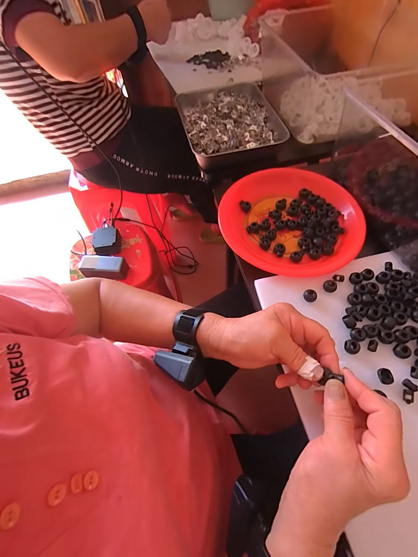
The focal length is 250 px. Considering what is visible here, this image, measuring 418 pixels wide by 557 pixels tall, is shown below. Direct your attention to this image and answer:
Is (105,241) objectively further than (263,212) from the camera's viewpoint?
Yes

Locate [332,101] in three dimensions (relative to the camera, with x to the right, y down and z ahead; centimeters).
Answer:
(27.5, -39.3, 54.8)

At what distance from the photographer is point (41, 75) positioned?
0.586 m

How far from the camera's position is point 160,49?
76.4 cm

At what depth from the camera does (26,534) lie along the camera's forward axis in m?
0.156

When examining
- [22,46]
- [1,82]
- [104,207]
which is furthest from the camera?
[104,207]

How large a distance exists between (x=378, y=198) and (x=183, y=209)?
1.115m

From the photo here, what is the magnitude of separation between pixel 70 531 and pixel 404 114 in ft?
2.612

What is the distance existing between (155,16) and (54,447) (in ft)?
3.020

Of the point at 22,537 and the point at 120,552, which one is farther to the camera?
the point at 120,552

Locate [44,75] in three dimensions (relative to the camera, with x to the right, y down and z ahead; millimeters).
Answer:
(-390, -482, 587)

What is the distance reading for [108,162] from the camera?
0.779 meters

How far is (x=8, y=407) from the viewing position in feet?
0.592

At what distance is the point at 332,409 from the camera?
22.5cm

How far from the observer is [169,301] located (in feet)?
1.146

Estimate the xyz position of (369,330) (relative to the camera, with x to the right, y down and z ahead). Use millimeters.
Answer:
(205, 67, 315)

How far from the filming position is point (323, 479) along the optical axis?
0.195m

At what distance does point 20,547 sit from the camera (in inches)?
5.98

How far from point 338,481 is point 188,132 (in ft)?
2.020

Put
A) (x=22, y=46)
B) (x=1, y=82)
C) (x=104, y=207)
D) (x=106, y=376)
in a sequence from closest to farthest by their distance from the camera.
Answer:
(x=106, y=376) → (x=22, y=46) → (x=1, y=82) → (x=104, y=207)

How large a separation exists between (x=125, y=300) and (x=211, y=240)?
96.6cm

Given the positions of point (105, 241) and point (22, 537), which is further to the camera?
point (105, 241)

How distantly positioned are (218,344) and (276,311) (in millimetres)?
76
